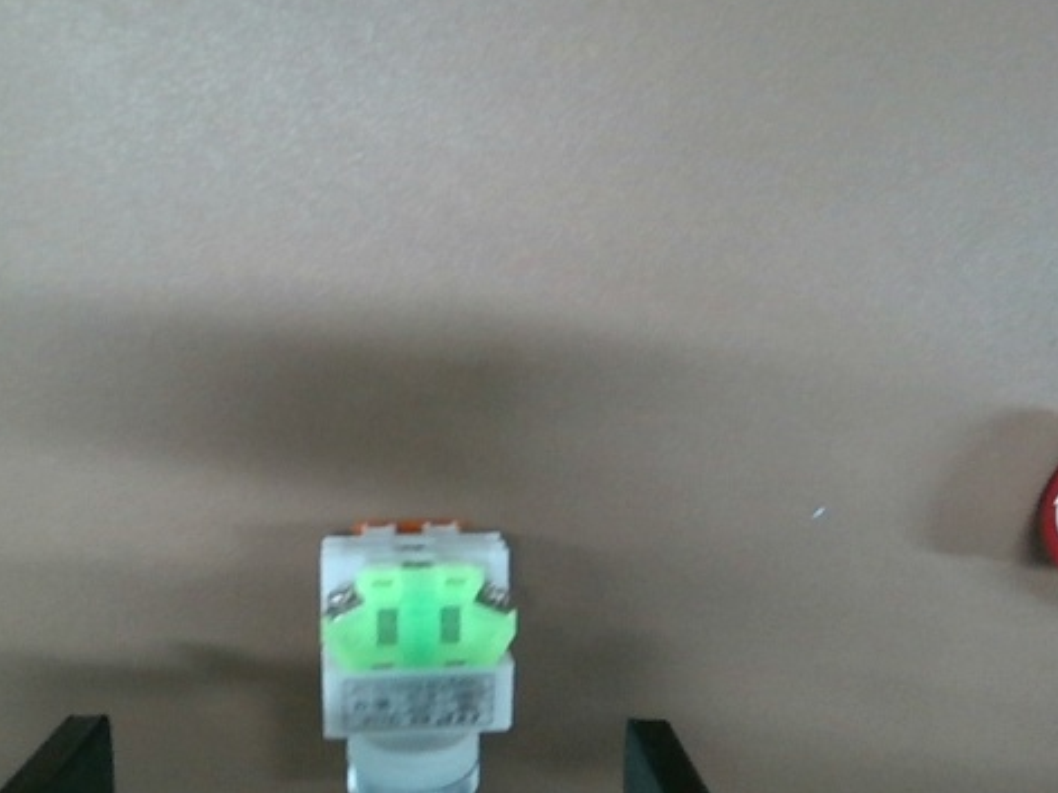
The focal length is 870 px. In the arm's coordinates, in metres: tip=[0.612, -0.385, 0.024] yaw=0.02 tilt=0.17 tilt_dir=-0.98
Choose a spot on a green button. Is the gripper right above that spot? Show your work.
Green button: pixel (415, 668)
Going straight down, the gripper lands at: (370, 726)
Error right in the picture ~ 0.009 m
Error up in the picture ~ 0.012 m
Picture right, in the arm's axes = (cos(yaw), sin(yaw)) = (cos(0.02), sin(0.02)) = (1.000, 0.020)
Picture up, in the arm's axes = (-sin(yaw), cos(yaw)) = (-0.020, 1.000)
Move = error right * picture right + error up * picture up = 0.009 * (1.000, 0.020) + 0.012 * (-0.020, 1.000) = (0.009, 0.012) m
Goal = tip + move = (0.612, -0.385) + (0.009, 0.012) = (0.621, -0.373) m
Distance to move = sqrt(0.009**2 + 0.012**2) = 0.015 m
Lined up (within 0.02 m)? 0.015 < 0.02, so yes
